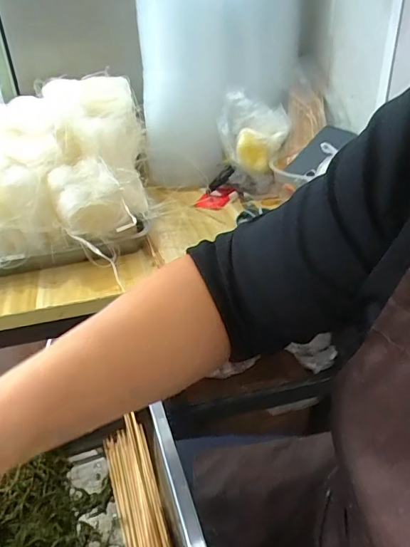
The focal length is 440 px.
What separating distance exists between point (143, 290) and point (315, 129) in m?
0.694

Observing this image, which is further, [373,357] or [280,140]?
[280,140]

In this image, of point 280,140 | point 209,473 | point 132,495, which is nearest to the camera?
point 132,495

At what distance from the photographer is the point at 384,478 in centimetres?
27.1

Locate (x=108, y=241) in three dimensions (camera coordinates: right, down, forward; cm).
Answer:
(-16.0, -5.4, 72.4)

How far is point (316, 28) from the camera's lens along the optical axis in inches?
36.12

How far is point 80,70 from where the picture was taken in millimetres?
761

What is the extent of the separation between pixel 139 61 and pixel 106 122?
0.272 m

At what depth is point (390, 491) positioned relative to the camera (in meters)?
0.265

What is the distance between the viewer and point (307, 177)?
80.6cm

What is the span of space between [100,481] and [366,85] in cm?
76.7

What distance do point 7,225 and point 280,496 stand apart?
545 millimetres

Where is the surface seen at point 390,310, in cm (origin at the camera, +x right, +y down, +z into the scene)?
(11.3, 2.2, 26.5)

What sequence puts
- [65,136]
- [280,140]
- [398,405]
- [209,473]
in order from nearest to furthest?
[398,405] < [209,473] < [65,136] < [280,140]

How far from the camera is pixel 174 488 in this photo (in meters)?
0.401

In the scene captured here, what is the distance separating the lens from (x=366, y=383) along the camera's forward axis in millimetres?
290

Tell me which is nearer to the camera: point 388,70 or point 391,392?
point 391,392

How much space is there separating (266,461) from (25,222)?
498 mm

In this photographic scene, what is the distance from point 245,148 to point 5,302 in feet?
1.743

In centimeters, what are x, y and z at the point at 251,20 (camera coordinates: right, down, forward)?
(9.5, -51.8, 89.2)

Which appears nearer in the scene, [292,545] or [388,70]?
[292,545]

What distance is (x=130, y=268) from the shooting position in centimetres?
72.4

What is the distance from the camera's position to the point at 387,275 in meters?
0.264
